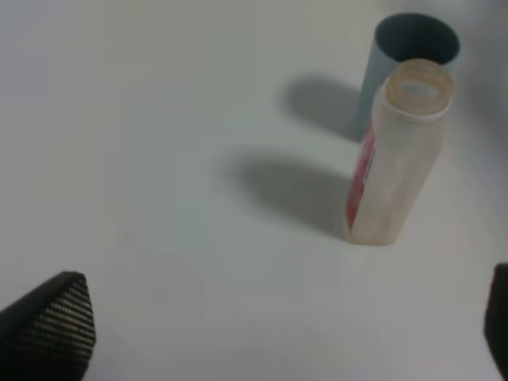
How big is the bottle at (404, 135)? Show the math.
Actual size ≈ 14.5 cm
Endpoints: (374, 243), (425, 61)
Apparent size = √((425 - 374)² + (243 - 61)²) = 189 px
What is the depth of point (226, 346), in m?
0.334
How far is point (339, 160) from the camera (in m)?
0.442
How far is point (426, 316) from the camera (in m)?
0.353
